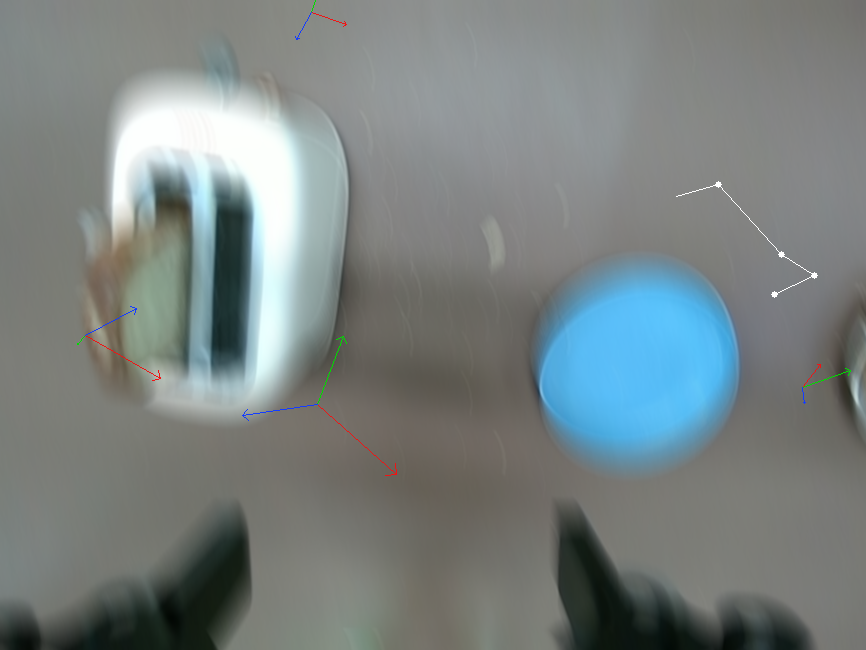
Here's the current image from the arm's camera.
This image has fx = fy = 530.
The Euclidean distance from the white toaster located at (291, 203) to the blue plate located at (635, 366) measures 37 centimetres.
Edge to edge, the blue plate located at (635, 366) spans 20 centimetres.
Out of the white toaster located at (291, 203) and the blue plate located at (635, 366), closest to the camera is the white toaster.
